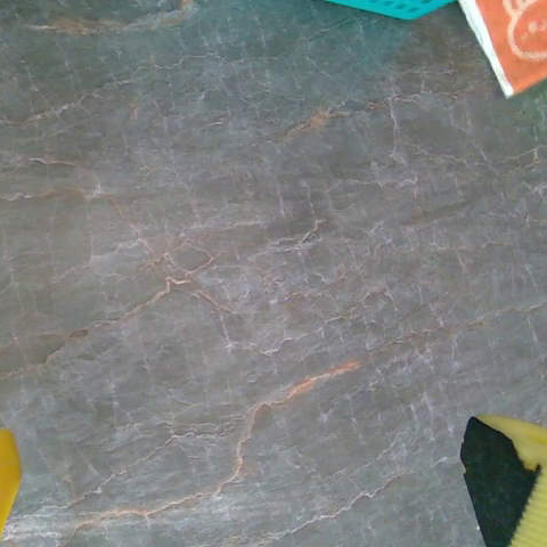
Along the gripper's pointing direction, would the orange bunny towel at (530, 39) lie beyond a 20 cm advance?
yes

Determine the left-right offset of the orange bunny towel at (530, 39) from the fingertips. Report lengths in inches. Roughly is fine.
right: 9 in

